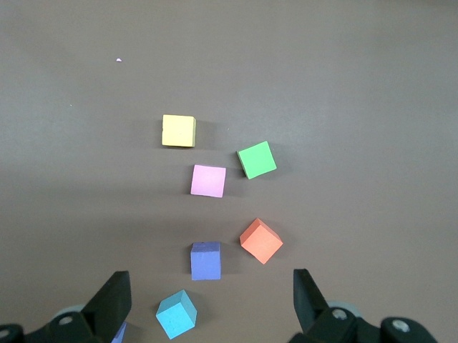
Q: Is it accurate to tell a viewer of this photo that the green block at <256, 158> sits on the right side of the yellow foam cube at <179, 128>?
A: yes
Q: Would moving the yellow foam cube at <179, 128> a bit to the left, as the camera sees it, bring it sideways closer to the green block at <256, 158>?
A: no
